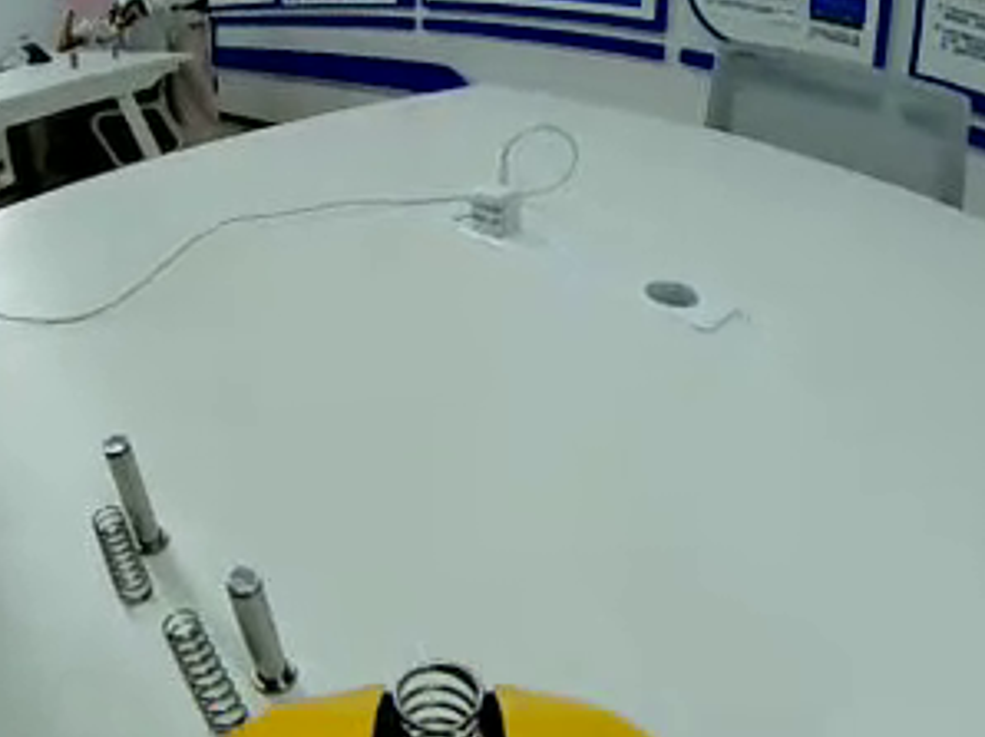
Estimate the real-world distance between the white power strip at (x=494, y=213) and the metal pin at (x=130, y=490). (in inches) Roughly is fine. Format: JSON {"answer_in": 15}
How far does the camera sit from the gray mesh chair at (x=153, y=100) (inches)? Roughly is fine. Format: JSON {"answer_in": 91}
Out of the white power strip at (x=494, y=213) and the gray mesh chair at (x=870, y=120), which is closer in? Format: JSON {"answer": "white power strip"}
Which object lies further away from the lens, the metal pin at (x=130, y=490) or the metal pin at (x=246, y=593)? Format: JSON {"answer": "metal pin at (x=130, y=490)"}
